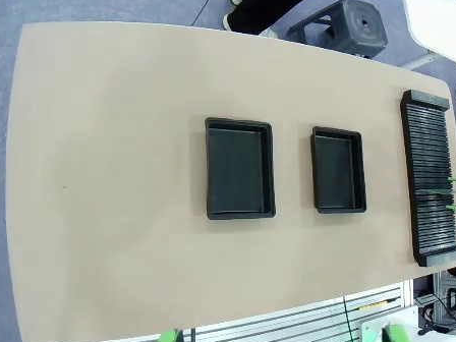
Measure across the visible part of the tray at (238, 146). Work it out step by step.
Real size ≈ 12.8 cm
Opposite edges: (208, 169), (272, 168)
Apparent size = √((272 − 208)² + (169 − 168)²) = 64 px
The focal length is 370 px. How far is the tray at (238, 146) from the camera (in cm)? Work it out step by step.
Depth = focal length × real size / apparent size = 370 × 12.8 / 64 = 74.0 cm
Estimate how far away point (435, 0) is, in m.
1.091
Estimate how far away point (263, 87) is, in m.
0.743
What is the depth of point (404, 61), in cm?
225.5
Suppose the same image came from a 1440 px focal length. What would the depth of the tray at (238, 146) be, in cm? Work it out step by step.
Depth = focal length × real size / apparent size = 1440 × 12.8 / 64 = 288.0 cm
